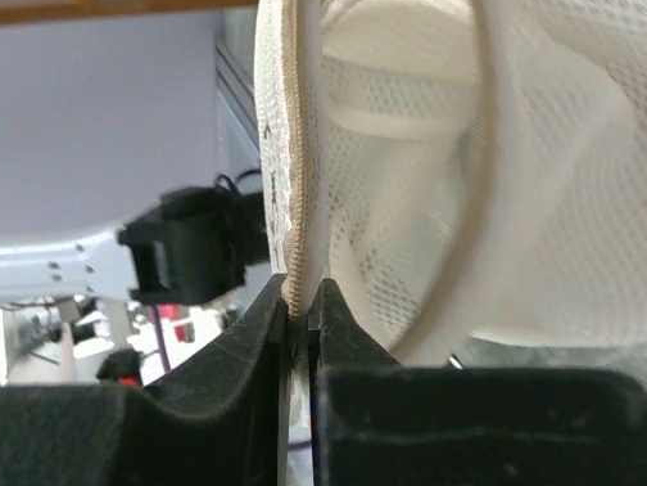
**depth of the spot at <1, 145>
Roughly is fine.**
63 cm

**Depth ordering question: the spot at <440, 125> in front of the spot at <28, 206> relative to the camera? (Y/N)**
Y

**Could you estimate how far the spot at <428, 337> is from the camera? Roughly is fine.**
16 cm

**Along the viewing direction, how far away is the spot at <84, 104>? Roughly is fine.**
64 cm

**Tell me how far into the scene the spot at <435, 89> sits, measured from the camera. Roughly is fine.**
19 cm

**Find the distance between the spot at <448, 300> and the camera. Roughly is fine.**
15 cm

